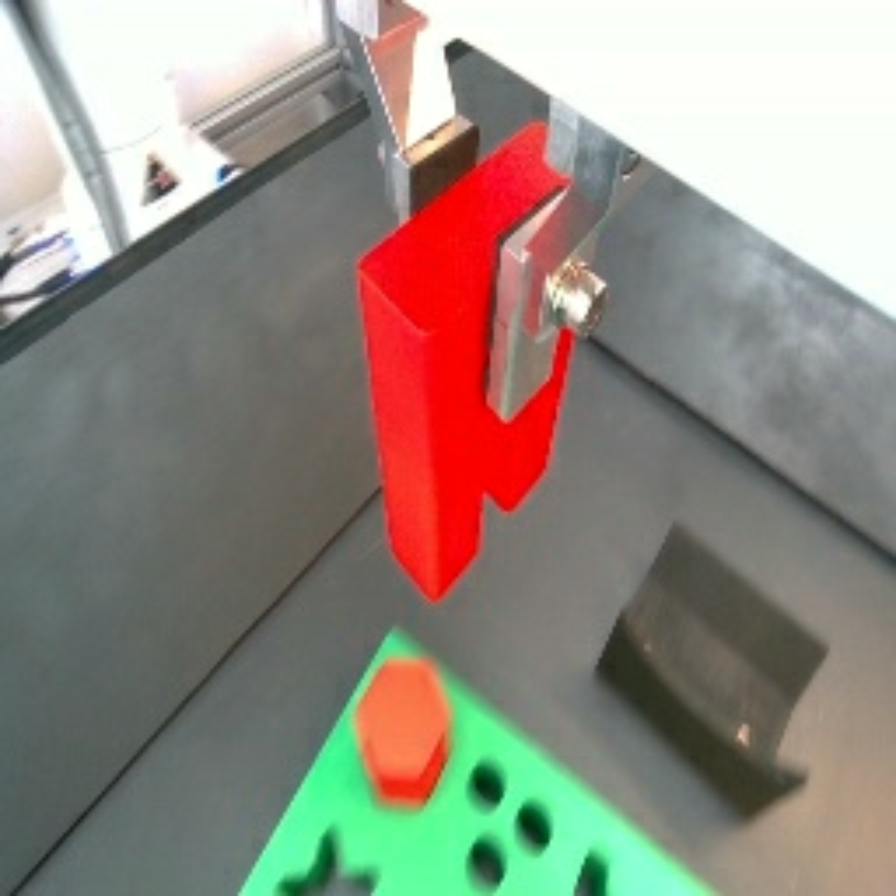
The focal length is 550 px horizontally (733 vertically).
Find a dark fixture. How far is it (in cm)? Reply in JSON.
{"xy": [719, 666], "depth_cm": 40.5}
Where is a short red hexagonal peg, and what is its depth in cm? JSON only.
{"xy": [407, 726], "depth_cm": 29.4}
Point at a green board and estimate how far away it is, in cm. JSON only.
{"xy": [334, 799], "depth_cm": 32.4}
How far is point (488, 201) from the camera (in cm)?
13.3
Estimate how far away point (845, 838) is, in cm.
35.7
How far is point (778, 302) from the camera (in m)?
0.49
